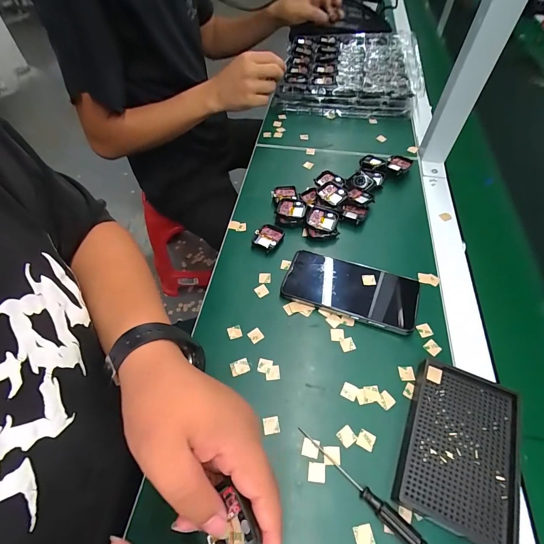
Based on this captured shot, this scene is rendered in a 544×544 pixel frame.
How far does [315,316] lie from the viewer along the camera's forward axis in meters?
0.391

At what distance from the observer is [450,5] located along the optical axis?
1.886 meters

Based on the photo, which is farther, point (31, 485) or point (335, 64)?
point (335, 64)

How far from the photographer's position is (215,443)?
0.196 meters

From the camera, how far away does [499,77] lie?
41.47 inches

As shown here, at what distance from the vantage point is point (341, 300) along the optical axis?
0.387 meters

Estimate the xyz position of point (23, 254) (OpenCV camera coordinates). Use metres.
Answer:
(-0.176, -0.012, 0.223)

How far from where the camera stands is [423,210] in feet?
1.696

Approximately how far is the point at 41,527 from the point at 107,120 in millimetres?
609

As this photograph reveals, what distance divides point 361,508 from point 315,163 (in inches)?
19.85

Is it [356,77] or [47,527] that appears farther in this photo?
[356,77]

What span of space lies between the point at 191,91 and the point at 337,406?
57.6cm

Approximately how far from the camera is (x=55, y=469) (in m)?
0.224

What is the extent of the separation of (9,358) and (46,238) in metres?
0.096

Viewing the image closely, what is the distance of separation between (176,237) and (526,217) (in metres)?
1.701

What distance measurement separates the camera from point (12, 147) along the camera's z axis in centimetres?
24.6

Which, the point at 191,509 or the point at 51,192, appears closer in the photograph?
the point at 191,509

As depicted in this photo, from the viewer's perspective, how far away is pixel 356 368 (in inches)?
13.78

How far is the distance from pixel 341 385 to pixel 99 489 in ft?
0.774

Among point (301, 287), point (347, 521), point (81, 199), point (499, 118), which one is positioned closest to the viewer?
point (347, 521)

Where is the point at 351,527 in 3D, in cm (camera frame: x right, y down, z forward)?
(6.8, 21.9, 27.1)

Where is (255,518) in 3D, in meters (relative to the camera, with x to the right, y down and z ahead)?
(-0.010, 0.149, 0.191)

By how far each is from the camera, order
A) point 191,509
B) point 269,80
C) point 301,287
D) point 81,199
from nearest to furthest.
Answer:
point 191,509, point 81,199, point 301,287, point 269,80
